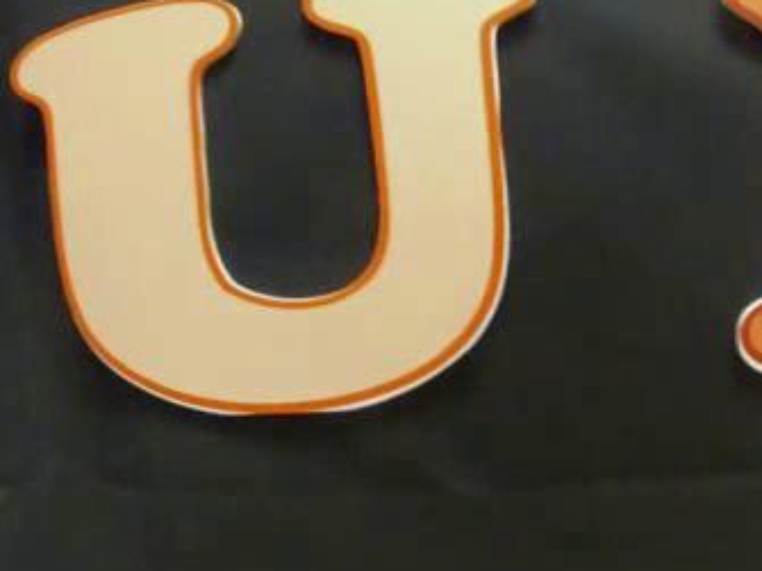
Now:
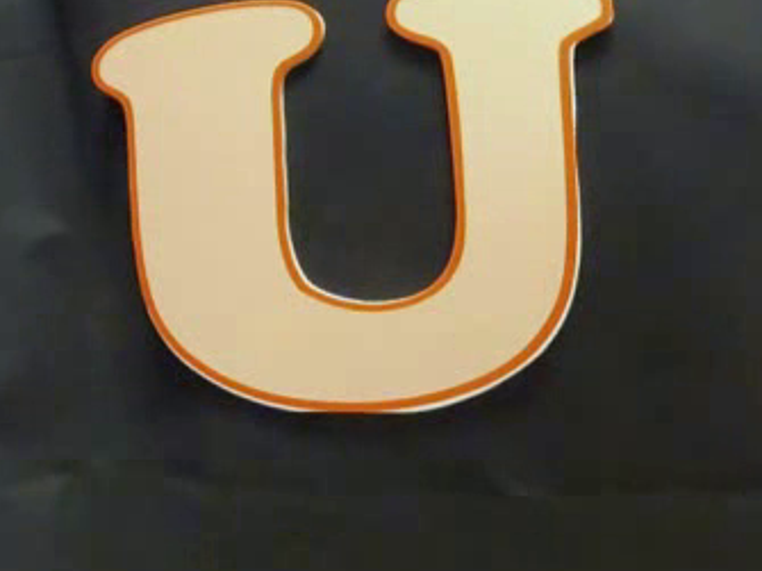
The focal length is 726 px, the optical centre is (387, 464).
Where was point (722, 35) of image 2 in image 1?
[651, 12]
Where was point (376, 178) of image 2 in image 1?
[298, 172]
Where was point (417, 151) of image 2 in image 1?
[339, 142]
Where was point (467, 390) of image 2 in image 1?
[400, 384]
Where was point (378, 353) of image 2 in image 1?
[307, 351]
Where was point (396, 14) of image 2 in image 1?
[314, 4]
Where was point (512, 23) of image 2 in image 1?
[432, 8]
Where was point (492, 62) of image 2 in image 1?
[412, 48]
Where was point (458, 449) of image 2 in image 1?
[397, 445]
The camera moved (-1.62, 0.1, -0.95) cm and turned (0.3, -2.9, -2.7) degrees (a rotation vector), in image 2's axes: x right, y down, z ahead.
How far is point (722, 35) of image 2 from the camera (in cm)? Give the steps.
In image 1: (651, 12)
Lens distortion: too large to triangulate
Estimated depth ≈ 33.7 cm
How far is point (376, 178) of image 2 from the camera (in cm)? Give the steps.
In image 1: (298, 172)
Lens distortion: too large to triangulate
Estimated depth ≈ 40.1 cm
